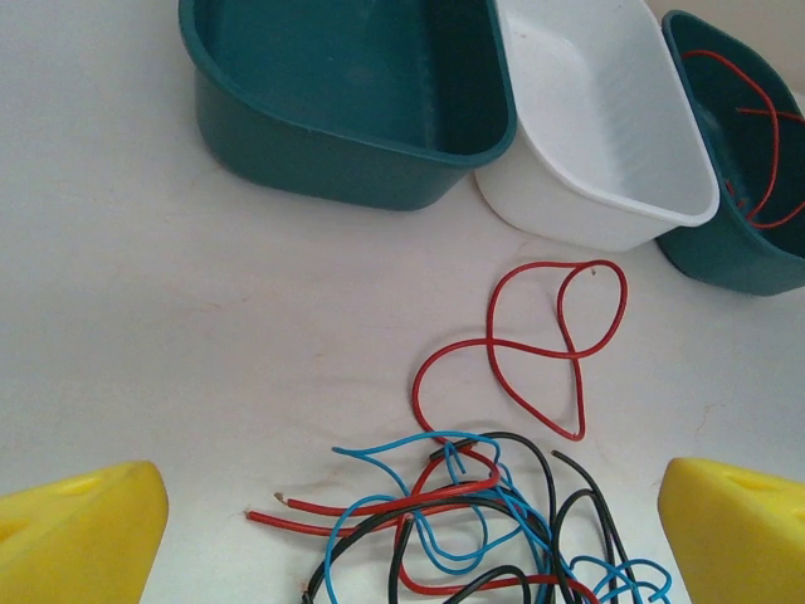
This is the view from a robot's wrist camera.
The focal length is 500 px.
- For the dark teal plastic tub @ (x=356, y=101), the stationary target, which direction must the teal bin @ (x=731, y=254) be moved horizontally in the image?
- left
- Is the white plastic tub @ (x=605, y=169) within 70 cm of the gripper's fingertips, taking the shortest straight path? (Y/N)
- Y
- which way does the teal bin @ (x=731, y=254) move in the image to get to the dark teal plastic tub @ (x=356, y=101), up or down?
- up
